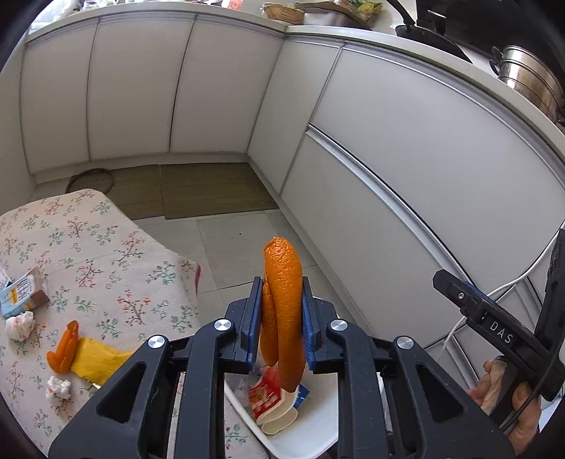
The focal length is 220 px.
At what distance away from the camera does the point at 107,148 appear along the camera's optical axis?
2.187ft

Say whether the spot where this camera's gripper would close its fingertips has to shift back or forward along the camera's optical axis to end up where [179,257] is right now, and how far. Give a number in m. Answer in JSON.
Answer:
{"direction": "forward", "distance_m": 0.226}

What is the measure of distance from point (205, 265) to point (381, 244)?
1.665 feet

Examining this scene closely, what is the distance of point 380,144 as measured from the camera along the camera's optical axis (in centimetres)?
46.4

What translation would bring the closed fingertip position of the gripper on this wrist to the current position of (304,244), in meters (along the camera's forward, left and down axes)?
(0.702, -0.087, 0.019)

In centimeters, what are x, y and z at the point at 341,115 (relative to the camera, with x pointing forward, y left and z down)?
(54.5, -16.9, -32.7)

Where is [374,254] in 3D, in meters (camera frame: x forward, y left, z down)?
(0.522, -0.237, 0.062)

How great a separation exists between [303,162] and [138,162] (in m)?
0.755

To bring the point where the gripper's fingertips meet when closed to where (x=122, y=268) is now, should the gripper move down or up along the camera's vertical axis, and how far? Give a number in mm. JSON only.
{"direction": "down", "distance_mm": 26}

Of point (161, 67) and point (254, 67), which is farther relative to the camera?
point (254, 67)

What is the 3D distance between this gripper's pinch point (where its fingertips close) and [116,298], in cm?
27.2

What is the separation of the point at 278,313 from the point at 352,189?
52.3 cm

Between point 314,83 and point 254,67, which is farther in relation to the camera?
point 254,67

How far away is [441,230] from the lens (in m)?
0.363

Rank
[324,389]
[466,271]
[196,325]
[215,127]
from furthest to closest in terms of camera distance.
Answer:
[215,127] → [324,389] → [466,271] → [196,325]

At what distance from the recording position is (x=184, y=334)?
0.245 meters

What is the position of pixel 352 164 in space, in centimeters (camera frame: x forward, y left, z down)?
(54.5, -18.9, -17.6)

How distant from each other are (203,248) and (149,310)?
439 mm

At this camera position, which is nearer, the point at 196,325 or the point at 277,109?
the point at 196,325

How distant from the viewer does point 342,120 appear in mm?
549

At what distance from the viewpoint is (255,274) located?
2.226 feet

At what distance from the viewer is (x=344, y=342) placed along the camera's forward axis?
0.068 meters

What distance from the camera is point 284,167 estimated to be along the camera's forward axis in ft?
2.677

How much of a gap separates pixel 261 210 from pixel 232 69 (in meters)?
0.634

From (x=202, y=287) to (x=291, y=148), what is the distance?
1.857 feet

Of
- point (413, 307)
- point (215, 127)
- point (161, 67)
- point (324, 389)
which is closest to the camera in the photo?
point (324, 389)

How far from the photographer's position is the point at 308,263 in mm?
784
